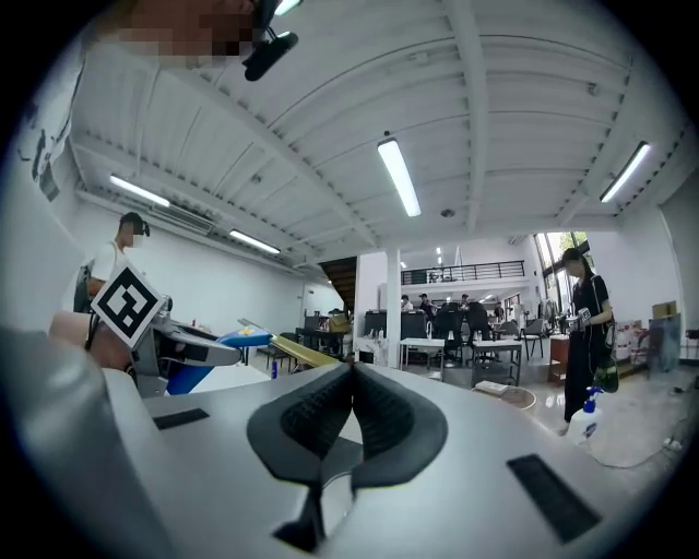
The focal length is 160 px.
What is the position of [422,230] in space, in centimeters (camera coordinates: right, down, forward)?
(153.6, -110.8, 341.3)

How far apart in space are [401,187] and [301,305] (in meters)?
5.068

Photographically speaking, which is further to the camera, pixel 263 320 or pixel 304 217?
pixel 263 320

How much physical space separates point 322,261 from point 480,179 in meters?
4.005

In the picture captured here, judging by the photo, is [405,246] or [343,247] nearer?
[405,246]

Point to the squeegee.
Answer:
(305,354)

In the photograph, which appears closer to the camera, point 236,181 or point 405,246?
point 236,181

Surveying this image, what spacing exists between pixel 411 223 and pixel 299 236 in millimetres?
2608

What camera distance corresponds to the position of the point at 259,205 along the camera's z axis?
2696 mm

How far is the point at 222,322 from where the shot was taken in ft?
11.958

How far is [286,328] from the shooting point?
5386mm

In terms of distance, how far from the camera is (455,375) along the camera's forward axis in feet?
8.637

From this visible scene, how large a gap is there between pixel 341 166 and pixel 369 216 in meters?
1.252

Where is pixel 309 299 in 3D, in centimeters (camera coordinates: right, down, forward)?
(-153.4, 67.2, 575.6)

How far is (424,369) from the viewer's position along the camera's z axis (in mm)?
2849

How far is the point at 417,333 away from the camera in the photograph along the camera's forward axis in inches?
127.37

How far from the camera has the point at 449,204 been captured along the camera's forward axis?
2.489m

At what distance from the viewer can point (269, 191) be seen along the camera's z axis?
2.357m
